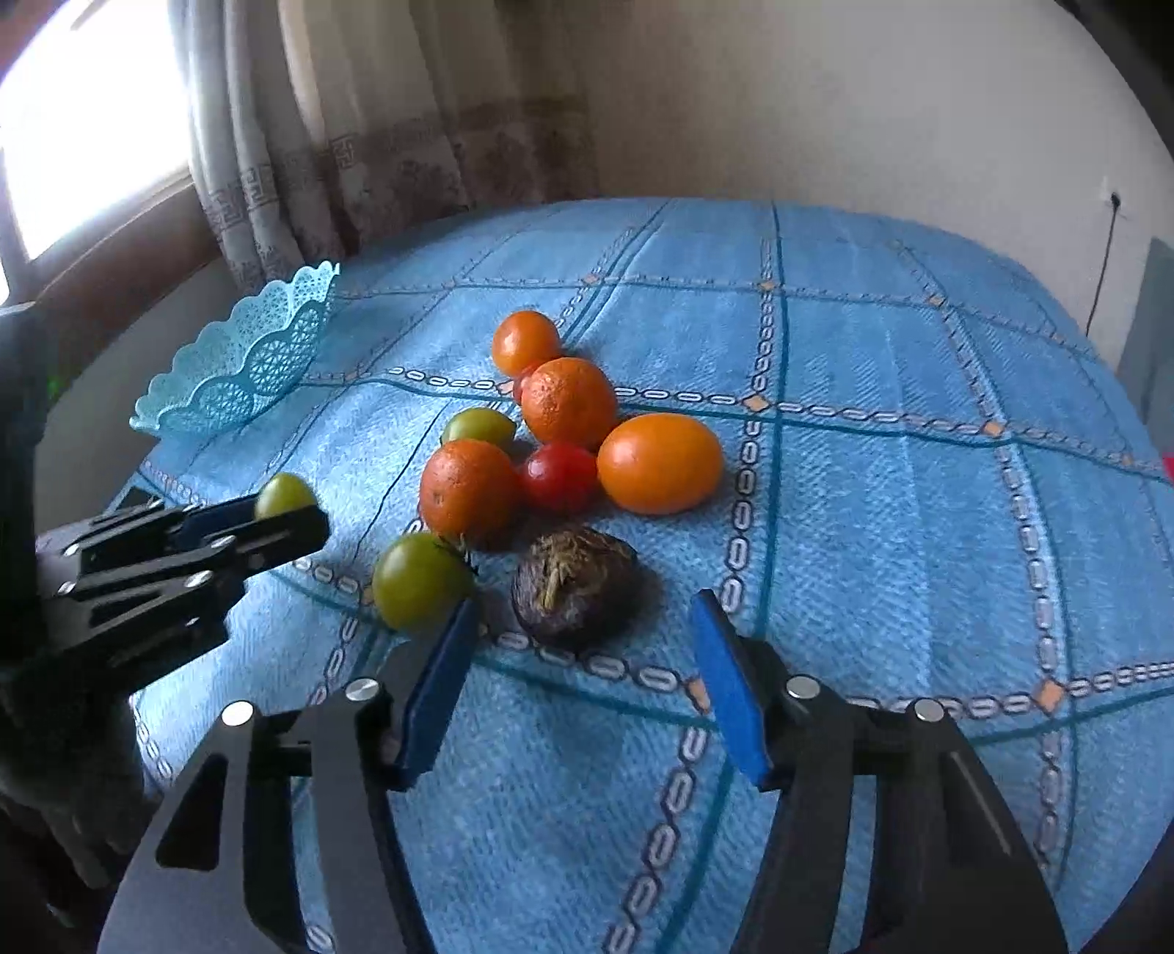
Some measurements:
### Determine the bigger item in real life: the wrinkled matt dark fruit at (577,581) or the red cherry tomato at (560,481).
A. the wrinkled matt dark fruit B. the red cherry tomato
A

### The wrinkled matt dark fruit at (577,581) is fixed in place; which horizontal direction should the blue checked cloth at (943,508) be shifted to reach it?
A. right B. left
B

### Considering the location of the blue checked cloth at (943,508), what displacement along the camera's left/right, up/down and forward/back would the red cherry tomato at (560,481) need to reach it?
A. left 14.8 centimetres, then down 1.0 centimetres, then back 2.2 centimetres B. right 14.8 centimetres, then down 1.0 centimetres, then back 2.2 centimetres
B

